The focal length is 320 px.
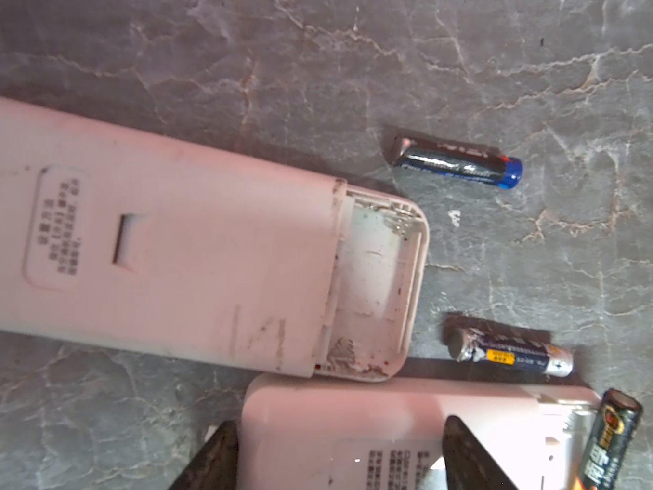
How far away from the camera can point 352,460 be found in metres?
0.090

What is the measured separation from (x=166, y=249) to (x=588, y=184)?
5.65 inches

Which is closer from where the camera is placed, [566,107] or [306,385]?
[306,385]

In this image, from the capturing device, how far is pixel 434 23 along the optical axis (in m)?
0.109

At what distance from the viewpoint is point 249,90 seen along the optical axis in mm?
103

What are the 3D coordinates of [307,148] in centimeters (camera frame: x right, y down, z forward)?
(-0.6, -2.9, 10.5)

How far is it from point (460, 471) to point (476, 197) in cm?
7.8

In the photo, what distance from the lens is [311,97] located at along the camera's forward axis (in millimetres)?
105

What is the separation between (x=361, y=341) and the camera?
101 mm

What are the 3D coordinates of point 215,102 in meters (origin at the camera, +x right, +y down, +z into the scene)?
(-0.034, -0.041, 0.102)

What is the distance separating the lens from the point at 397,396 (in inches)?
3.80

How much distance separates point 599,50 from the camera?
11.6cm

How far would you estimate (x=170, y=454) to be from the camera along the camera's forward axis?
102 mm

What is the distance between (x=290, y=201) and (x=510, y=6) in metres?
0.103

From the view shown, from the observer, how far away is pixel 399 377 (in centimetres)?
10.9

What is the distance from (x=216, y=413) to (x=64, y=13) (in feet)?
0.389

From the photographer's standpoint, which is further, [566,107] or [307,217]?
[566,107]

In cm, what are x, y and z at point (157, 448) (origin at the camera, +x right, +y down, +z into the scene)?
(-5.2, 5.9, 10.2)

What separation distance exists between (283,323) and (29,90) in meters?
0.095

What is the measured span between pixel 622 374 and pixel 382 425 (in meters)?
0.102
